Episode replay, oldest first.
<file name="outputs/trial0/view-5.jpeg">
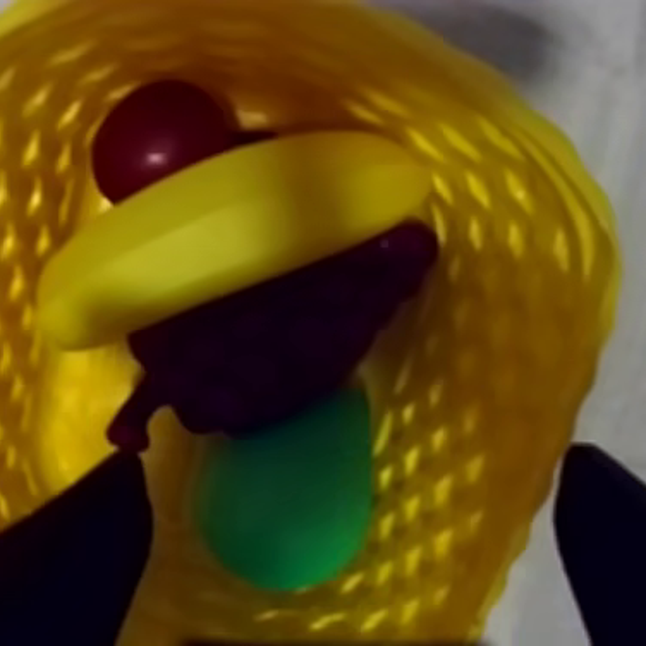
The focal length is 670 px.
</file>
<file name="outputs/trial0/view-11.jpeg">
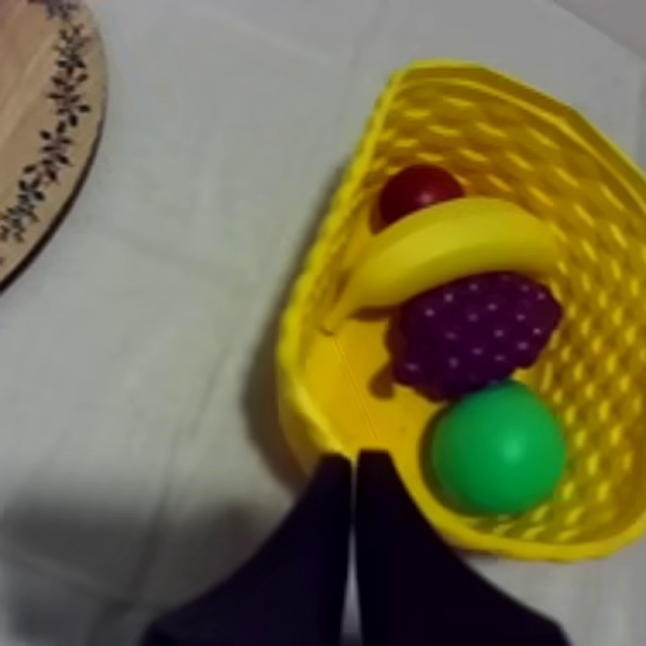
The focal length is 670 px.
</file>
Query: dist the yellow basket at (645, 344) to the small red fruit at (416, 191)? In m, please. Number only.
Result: 0.142
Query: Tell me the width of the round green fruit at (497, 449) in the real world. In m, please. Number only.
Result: 0.070
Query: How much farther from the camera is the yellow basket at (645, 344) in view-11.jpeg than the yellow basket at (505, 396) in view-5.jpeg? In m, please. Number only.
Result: 0.116
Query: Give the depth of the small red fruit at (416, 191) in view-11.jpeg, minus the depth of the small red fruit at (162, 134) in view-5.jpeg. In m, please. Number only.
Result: 0.159
